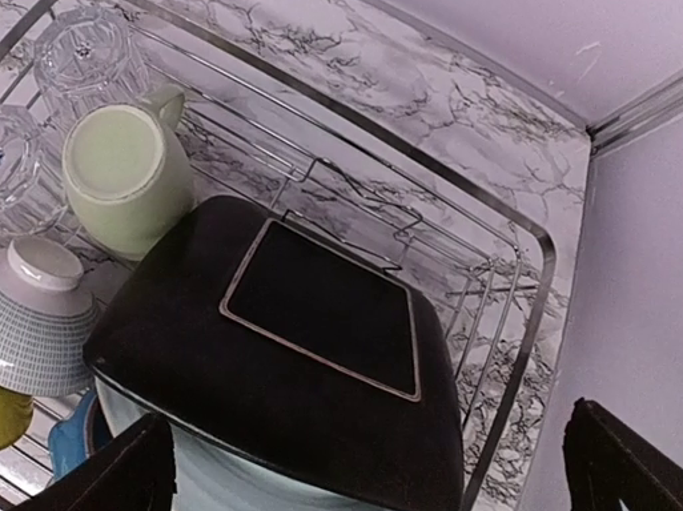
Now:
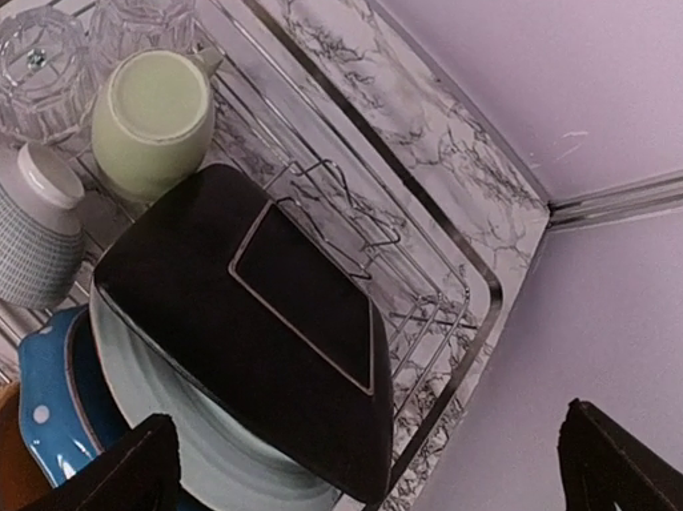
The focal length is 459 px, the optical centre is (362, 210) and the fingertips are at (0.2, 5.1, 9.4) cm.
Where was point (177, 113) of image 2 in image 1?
[136, 164]
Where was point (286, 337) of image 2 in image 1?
[302, 364]
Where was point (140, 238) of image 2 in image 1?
[123, 303]
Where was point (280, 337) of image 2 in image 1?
[294, 367]
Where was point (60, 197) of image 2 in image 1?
[56, 281]
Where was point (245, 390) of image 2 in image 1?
[264, 435]
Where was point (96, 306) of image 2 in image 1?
[100, 384]
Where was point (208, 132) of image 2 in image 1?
[180, 171]
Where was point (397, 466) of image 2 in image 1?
[482, 459]
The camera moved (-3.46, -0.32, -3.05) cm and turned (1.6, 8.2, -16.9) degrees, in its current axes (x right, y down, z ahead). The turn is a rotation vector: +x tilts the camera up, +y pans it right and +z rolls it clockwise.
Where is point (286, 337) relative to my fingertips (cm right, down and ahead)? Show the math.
In image 1: (302, 364)
Lens distortion: small
Corrected for the turn = (302, 364) rotated by (-1.6, -8.2, 16.9) degrees = (187, 349)
Shift in x = 187 - 286 = -99 px
Pixels from centre = 187 - 362 = -175 px
Depth = (focal length * move right - pixels from centre * move ahead) / shift = (459 * (-3.46) - (-175) * (-3.05)) / (-99) = (-1588.14 - 533.75) / (-99) = -2121.89 / (-99) = 21.4 cm
Right of the camera: about -3.6 cm
Down from the camera: about 6.1 cm
Offset = (right, down, depth) - fingertips = (-3.6, 6.1, 21.4) - (0.2, 5.1, 9.4) = (-3.8, 1.0, 12.0) cm
Between the fingers? no
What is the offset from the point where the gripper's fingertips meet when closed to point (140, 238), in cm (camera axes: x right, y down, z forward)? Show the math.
In image 1: (123, 303)
Lens distortion: too large to triangulate
Depth by eye: about 19.2 cm
Right of the camera: about -10.1 cm
Down from the camera: about 1.3 cm
Offset = (right, down, depth) - fingertips = (-10.1, 1.3, 19.2) - (0.2, 5.1, 9.4) = (-10.3, -3.8, 9.8) cm
Between the fingers? no
